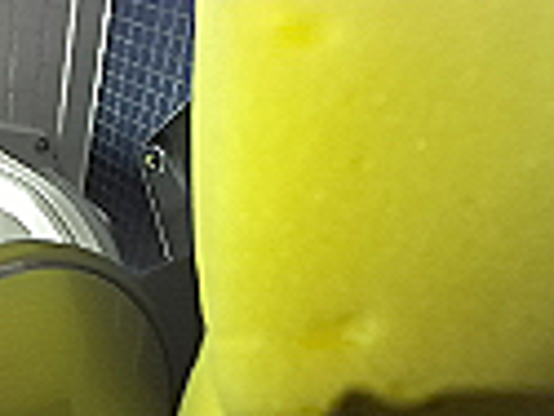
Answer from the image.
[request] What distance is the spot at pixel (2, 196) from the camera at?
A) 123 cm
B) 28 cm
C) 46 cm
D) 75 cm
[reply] D)
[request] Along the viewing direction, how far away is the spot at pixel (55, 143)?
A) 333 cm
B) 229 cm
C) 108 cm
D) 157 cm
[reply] C)
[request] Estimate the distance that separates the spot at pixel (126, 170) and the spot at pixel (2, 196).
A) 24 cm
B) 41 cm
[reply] B)
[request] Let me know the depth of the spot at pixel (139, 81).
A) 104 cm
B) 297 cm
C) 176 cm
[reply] A)
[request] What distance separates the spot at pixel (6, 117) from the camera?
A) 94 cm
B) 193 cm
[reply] A)
